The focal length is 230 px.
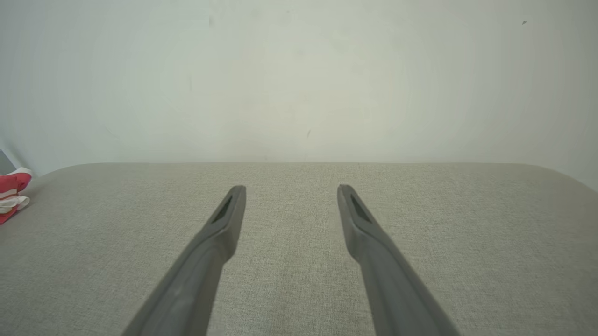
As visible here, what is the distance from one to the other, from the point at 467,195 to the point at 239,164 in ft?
1.147

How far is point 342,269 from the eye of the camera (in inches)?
8.14

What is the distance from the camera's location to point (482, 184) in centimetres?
30.5

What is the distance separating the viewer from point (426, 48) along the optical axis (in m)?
0.407

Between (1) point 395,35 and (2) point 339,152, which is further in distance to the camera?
(2) point 339,152

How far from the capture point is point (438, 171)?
13.43 inches

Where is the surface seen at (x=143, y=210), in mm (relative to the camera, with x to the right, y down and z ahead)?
(-207, 57, 305)

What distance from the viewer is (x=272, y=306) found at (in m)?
0.184

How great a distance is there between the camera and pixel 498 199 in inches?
10.80

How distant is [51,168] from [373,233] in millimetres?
1110

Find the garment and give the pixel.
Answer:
(11, 191)

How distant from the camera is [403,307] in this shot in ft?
0.194

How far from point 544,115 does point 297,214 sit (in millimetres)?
522

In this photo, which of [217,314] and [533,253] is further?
[533,253]

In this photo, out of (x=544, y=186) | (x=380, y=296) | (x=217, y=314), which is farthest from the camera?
(x=544, y=186)

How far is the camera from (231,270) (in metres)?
0.214

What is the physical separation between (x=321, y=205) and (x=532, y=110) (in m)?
0.467

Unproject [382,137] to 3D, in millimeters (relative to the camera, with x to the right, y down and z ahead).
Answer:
(185, -65, 502)
